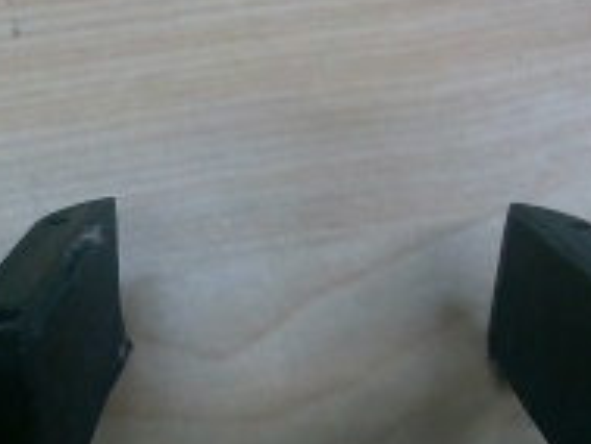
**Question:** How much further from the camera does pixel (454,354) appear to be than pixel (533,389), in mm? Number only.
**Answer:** 22

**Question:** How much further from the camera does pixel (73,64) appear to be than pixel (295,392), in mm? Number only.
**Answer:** 22

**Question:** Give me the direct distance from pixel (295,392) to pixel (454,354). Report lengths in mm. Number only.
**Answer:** 26

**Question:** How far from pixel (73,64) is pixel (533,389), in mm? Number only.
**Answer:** 95

